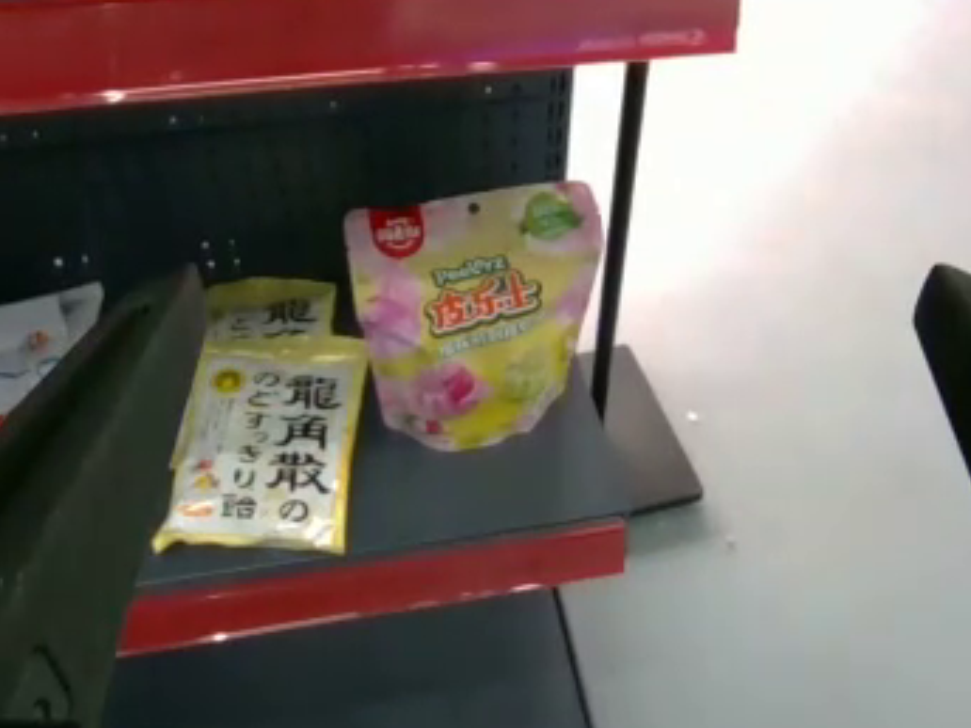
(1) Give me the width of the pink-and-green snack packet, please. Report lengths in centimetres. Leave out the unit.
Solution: 16.5
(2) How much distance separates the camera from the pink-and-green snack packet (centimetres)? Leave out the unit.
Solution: 64.7
